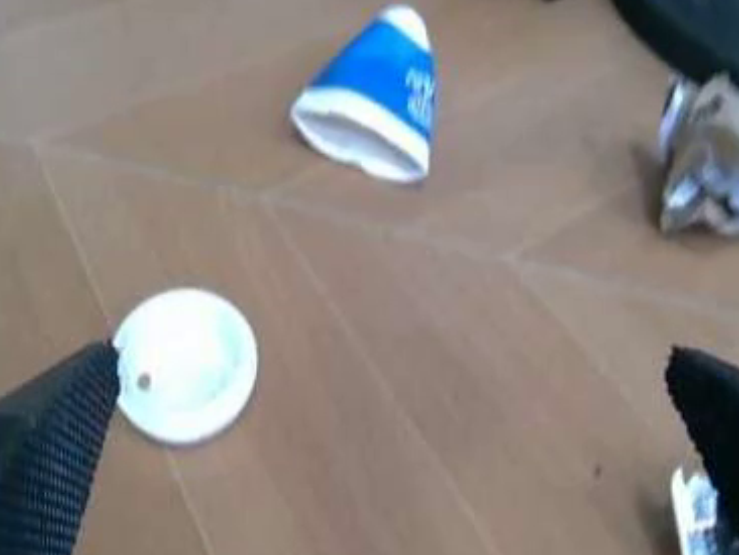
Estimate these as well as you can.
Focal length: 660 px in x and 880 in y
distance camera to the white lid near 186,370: 428 millimeters
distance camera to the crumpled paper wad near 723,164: 519 millimeters
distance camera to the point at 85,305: 462 millimeters
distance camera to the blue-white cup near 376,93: 557 millimeters
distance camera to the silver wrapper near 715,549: 380 millimeters
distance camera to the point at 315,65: 660 millimeters
